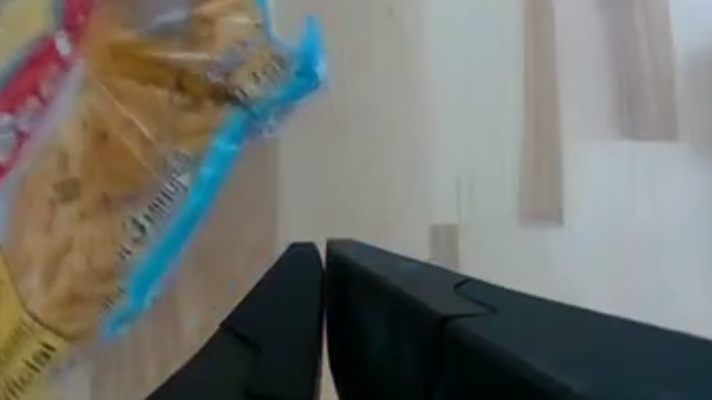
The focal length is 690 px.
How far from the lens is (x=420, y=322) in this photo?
0.071 m

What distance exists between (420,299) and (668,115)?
18.3 cm

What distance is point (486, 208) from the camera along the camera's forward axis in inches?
7.92

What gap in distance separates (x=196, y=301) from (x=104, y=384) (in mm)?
28

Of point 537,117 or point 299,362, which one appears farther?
point 537,117

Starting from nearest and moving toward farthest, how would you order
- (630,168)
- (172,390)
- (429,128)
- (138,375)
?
(172,390) < (138,375) < (429,128) < (630,168)

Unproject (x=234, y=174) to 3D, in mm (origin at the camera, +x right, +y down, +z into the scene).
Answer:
(-31, -6, 173)

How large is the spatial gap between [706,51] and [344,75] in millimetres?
129

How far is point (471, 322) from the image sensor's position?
0.218 ft

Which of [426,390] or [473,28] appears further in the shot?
[473,28]

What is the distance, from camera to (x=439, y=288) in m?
0.080

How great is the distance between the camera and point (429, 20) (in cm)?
19.9

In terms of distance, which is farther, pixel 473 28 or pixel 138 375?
pixel 473 28

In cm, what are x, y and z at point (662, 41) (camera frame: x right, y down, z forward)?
(9.7, -5.1, 23.2)

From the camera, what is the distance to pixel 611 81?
222mm

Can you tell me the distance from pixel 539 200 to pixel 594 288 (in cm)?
3.1

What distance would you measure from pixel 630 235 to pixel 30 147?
175 millimetres

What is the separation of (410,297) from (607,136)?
16.2 centimetres

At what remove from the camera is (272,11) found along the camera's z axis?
18.0 centimetres

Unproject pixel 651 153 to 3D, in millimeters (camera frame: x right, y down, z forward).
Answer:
(90, -15, 226)

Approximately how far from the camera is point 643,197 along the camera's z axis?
223 mm

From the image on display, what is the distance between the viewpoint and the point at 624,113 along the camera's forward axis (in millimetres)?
223

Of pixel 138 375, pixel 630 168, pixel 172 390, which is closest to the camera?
pixel 172 390
